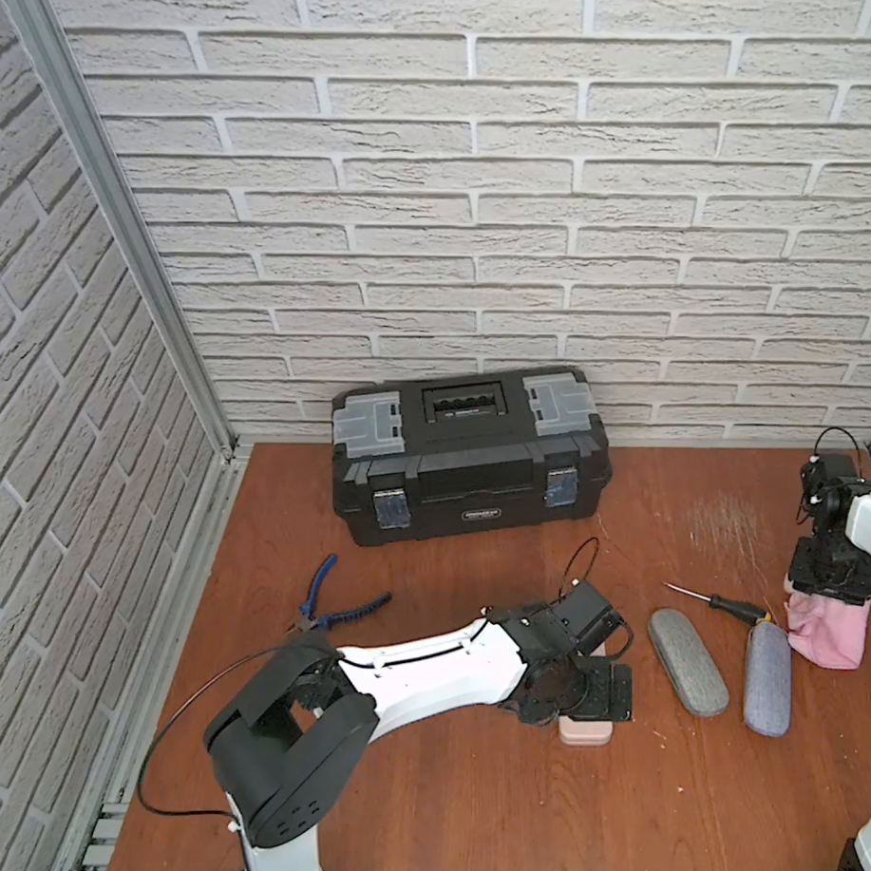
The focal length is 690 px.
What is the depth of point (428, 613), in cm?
102.2
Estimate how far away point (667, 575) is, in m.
1.060
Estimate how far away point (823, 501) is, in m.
0.759
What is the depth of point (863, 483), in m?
0.744
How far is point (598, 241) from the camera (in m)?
0.977
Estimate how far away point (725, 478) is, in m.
1.192
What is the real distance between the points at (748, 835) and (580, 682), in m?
0.295
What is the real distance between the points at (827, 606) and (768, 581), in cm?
13.1
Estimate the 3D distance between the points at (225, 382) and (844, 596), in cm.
102.4
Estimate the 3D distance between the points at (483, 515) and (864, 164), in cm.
69.9
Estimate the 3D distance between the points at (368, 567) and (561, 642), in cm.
46.2
